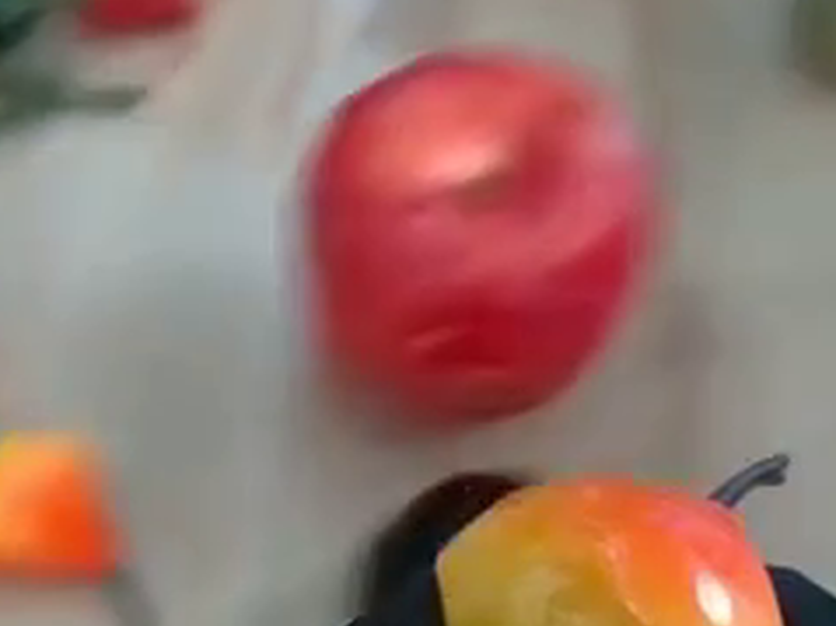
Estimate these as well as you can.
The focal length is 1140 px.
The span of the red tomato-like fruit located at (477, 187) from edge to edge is 70 mm.
